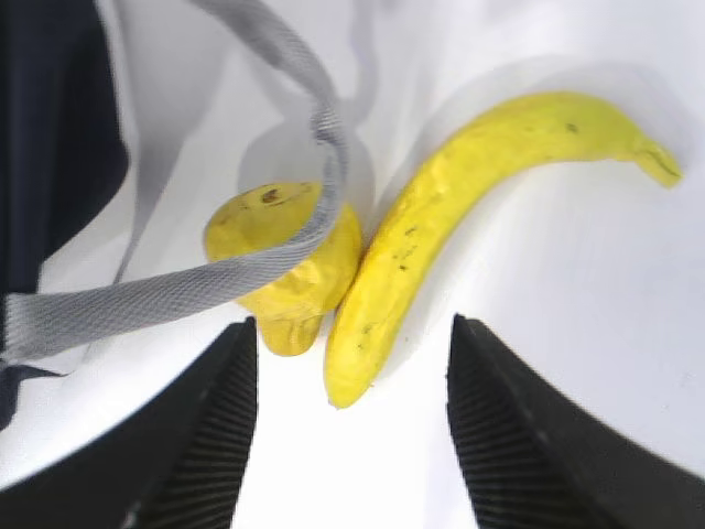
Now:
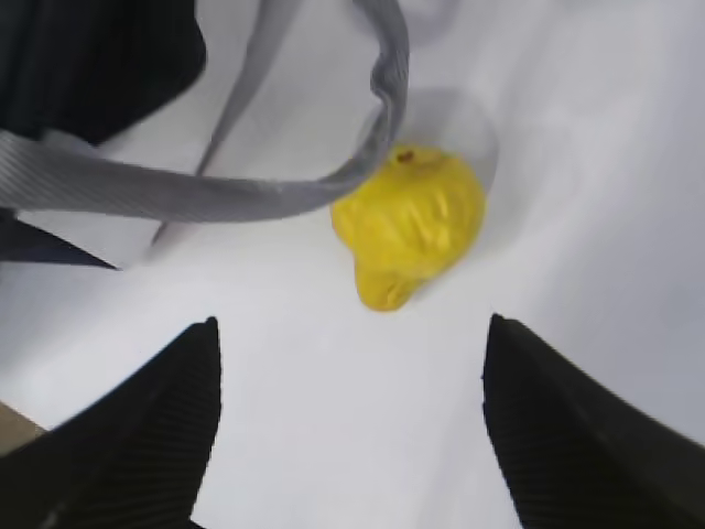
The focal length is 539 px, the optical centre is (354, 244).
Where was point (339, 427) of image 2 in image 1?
[437, 397]
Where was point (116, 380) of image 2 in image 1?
[206, 340]
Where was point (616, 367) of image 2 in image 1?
out of view
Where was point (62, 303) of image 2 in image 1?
[155, 263]
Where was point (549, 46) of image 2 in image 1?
out of view
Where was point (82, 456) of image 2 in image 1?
on the gripper
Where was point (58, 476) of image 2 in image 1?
on the gripper
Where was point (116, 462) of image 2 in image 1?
on the gripper
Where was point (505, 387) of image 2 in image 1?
on the gripper
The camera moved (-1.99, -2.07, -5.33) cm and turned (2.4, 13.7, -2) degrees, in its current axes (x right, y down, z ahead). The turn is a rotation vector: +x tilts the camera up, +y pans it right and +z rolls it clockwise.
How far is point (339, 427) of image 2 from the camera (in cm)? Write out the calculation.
Same point in image 1: (437, 397)
Lens distortion: small
With the camera's turn undone = (437, 397) rotated by (-2.4, -13.7, 2) degrees = (302, 421)
Parallax in x = 302 − 339 = -37 px
Pixels from centre = 302 − 354 = -52 px
Depth = (focal length × move right − pixels from centre × move ahead) ÷ parallax = (539 × (-1.99) − (-52) × (-5.33)) ÷ (-37) = (-1072.61 − 277.16) ÷ (-37) = -1349.77 ÷ (-37) = 36.5 cm
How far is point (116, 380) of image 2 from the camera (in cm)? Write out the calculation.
Same point in image 1: (206, 340)
Lens distortion: small
With the camera's turn undone = (206, 340) rotated by (-2.4, -13.7, 2) degrees = (48, 367)
Parallax in x = 48 − 116 = -68 px
Pixels from centre = 48 − 354 = -306 px
Depth = (focal length × move right − pixels from centre × move ahead) ÷ parallax = (539 × (-1.99) − (-306) × (-5.33)) ÷ (-68) = (-1072.61 − 1630.98) ÷ (-68) = -2703.59 ÷ (-68) = 39.8 cm
